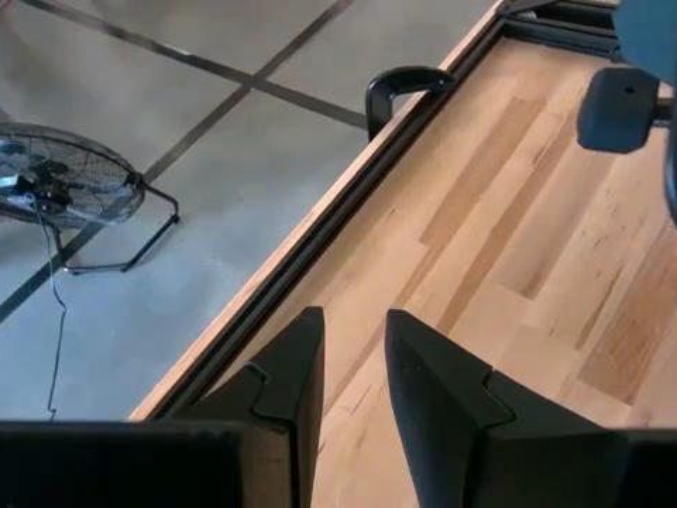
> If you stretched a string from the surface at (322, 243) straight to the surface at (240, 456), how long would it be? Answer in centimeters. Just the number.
40.8
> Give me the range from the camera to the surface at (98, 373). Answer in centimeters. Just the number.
137.5
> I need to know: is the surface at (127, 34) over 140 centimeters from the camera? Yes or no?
Yes
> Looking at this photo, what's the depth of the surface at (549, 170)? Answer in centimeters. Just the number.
46.1
